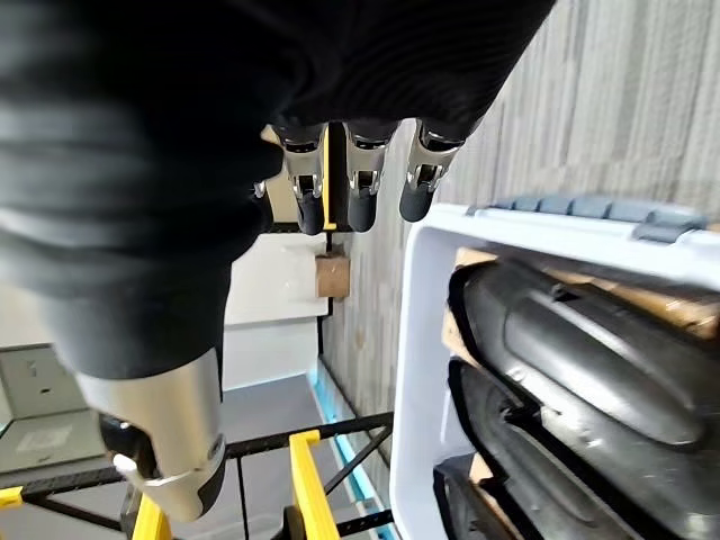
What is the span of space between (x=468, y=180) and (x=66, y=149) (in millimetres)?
1113

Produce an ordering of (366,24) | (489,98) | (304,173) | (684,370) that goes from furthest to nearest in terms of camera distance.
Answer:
(684,370) > (304,173) > (489,98) > (366,24)

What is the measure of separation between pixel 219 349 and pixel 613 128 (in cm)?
87.2

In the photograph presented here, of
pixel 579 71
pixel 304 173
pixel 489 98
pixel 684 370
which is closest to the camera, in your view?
pixel 489 98

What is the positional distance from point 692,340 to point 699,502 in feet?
0.340

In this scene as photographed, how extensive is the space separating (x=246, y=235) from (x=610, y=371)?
0.967 ft

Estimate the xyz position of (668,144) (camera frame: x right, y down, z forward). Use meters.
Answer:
(0.558, -0.245, 0.603)

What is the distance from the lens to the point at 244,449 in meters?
0.988

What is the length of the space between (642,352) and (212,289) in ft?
0.946

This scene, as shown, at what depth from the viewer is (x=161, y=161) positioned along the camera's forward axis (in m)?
0.047

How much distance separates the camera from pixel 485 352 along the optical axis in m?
0.370

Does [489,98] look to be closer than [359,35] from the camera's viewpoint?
No

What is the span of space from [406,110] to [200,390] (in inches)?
3.14

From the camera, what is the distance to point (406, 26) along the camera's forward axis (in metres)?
0.063

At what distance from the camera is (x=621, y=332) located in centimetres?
25.0

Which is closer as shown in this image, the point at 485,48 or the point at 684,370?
the point at 485,48

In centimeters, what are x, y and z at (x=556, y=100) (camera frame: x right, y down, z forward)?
(46.3, -40.6, 77.3)

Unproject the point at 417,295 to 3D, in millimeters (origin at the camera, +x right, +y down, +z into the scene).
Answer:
(100, 10, 471)

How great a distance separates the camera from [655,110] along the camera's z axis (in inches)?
24.17

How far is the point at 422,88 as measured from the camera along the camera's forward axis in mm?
80

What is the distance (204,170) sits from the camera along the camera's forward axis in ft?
0.167

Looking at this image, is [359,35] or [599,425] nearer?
[359,35]

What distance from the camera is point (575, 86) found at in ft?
2.403
